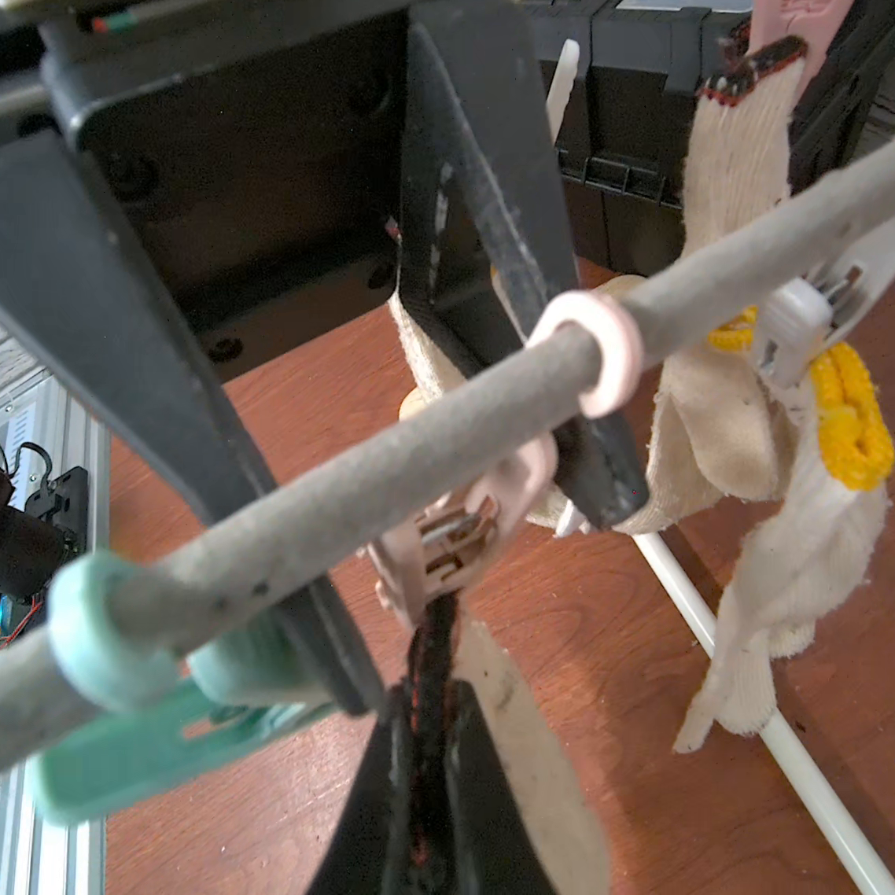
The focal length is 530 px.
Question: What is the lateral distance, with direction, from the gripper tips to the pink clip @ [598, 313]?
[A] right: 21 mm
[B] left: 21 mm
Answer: A

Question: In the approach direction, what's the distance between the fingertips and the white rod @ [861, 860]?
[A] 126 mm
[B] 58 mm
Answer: B

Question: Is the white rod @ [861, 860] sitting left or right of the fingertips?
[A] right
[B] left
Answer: A

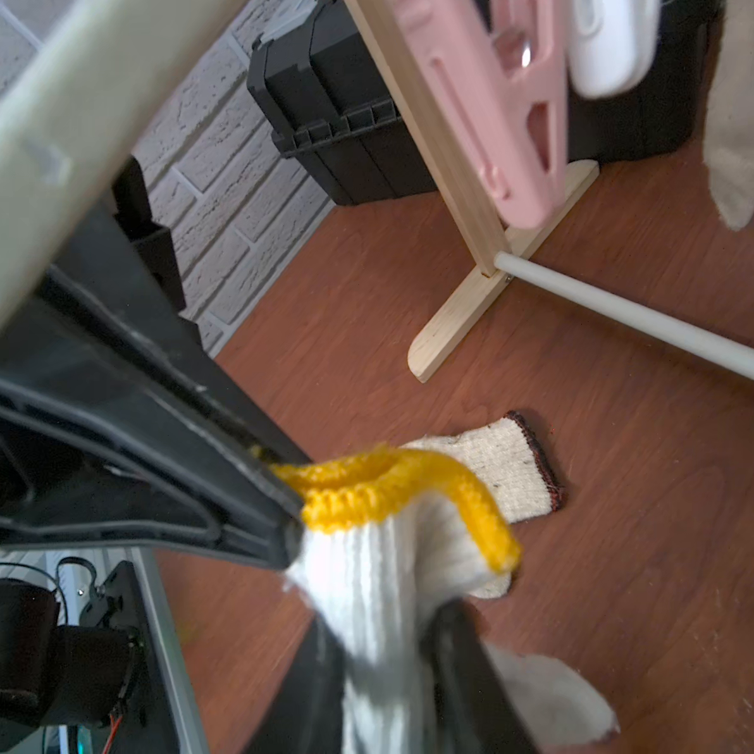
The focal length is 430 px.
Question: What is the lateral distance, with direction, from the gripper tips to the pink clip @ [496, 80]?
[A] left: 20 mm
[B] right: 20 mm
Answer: B

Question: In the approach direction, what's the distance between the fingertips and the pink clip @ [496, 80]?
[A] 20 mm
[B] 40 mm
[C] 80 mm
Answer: B

